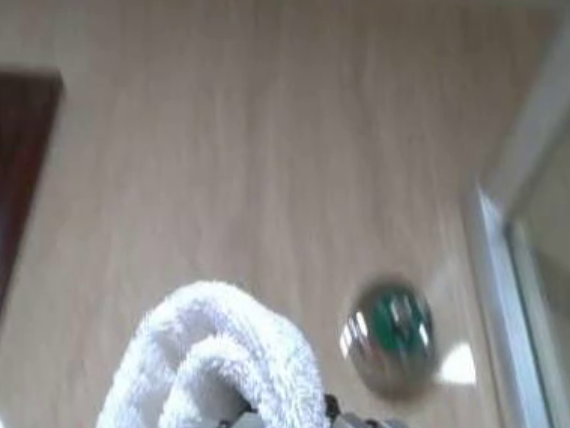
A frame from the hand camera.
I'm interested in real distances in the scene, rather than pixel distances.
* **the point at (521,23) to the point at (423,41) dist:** 16 cm
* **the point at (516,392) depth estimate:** 46 cm
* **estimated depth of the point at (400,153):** 61 cm
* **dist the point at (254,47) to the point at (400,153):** 23 cm
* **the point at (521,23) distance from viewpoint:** 75 cm
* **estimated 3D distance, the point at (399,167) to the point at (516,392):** 23 cm
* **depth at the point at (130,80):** 63 cm
